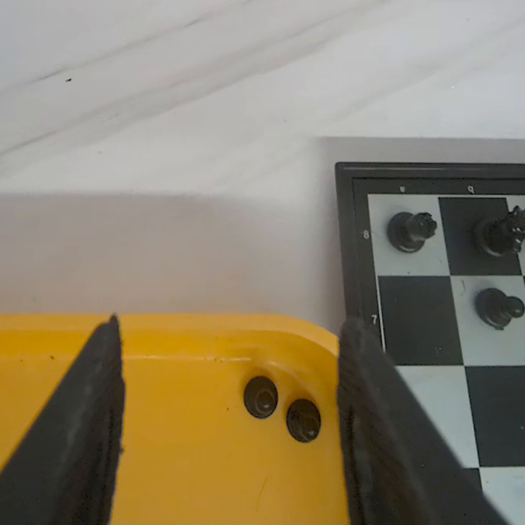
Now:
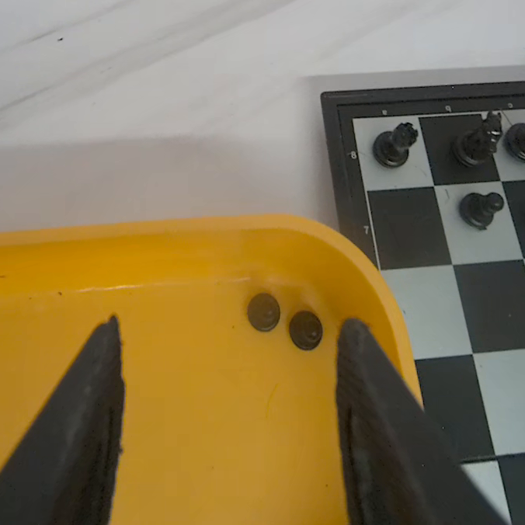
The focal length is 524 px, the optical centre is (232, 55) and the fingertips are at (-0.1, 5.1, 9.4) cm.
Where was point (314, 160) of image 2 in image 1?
[324, 232]
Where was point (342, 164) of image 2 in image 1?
[353, 244]
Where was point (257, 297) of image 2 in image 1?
[255, 380]
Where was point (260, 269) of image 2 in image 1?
[260, 350]
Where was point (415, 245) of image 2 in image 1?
[425, 339]
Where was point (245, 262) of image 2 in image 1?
[243, 342]
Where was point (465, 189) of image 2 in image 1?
[484, 282]
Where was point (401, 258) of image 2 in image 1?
[409, 353]
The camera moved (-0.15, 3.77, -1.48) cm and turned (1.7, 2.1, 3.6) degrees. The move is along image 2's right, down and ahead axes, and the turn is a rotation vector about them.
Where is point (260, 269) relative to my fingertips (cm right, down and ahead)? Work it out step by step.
Match in image 1: (260, 350)
Lens distortion: small
Without the rotation = (260, 350) rotated by (-1.7, -2.1, -3.6) degrees = (260, 368)
Disparity in y = 368 - 269 = 99 px
Pixels from centre = 368 - 55 = 313 px
Depth = (focal length × move down - pixels from centre × move ahead) / disparity = (524 × 3.77 - 313 × (-1.48)) / 99 = (1975.48 - (-463.24)) / 99 = 2438.72 / 99 = 24.6 cm
Right of the camera ≈ 1.3 cm
Down from the camera ≈ 9.4 cm
Offset = (right, down, depth) - fingertips = (1.3, 9.4, 24.6) - (-0.1, 5.1, 9.4) = (1.4, 4.3, 15.2) cm
Would the fingertips close on that exact spot? no
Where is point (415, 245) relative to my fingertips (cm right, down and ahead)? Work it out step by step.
Match in image 1: (425, 339)
Lens distortion: small
Without the rotation = (425, 339) rotated by (-1.7, -2.1, -3.6) degrees = (424, 343)
Disparity in y = 343 - 245 = 98 px
Pixels from centre = 343 - 55 = 288 px
Depth = (focal length × move down - pixels from centre × move ahead) / disparity = (524 × 3.77 - 288 × (-1.48)) / 98 = (1975.48 - (-426.24)) / 98 = 2401.72 / 98 = 24.5 cm
Right of the camera ≈ 8.6 cm
Down from the camera ≈ 8.4 cm
Offset = (right, down, depth) - fingertips = (8.6, 8.4, 24.5) - (-0.1, 5.1, 9.4) = (8.7, 3.3, 15.1) cm
Would the fingertips close on that exact spot? no
